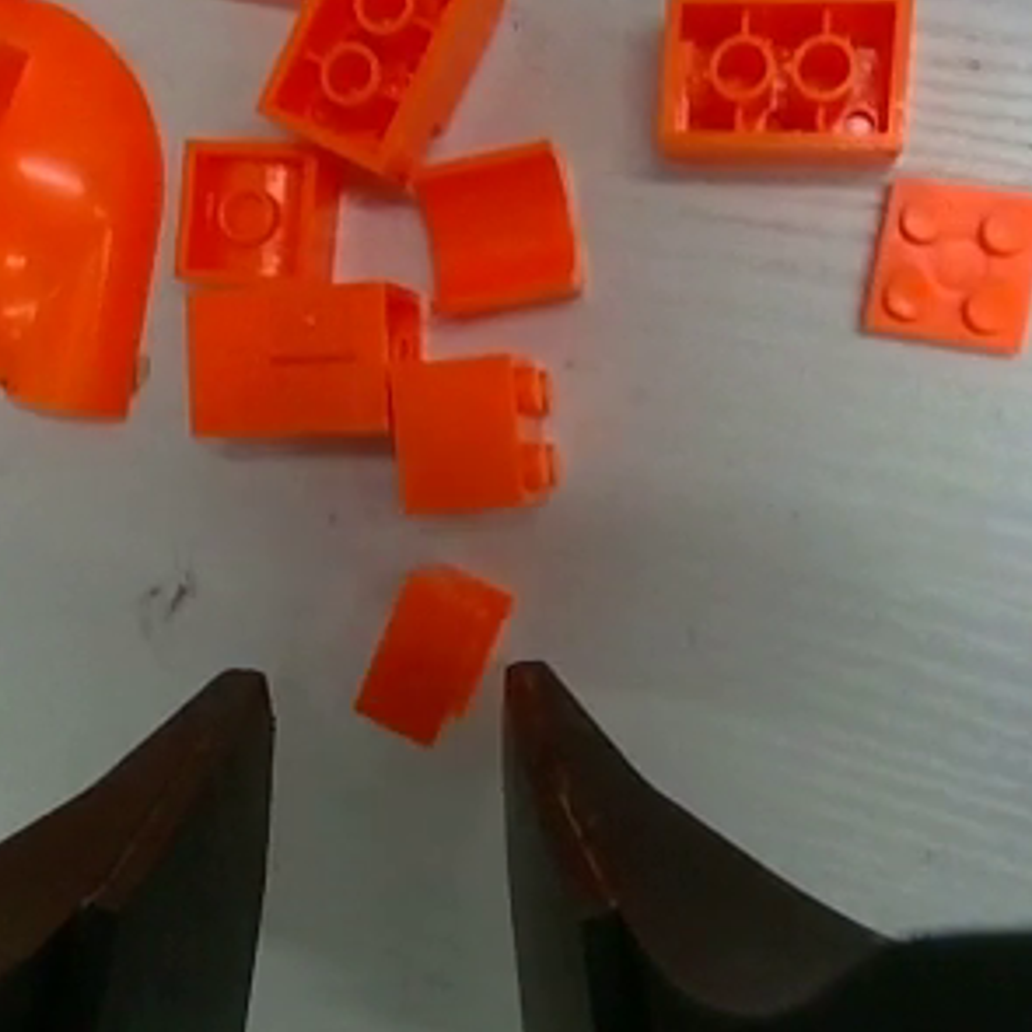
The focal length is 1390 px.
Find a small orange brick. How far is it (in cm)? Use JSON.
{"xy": [432, 652], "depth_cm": 14.5}
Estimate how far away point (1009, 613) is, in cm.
14.4
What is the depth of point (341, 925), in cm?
16.3
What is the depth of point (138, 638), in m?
0.167
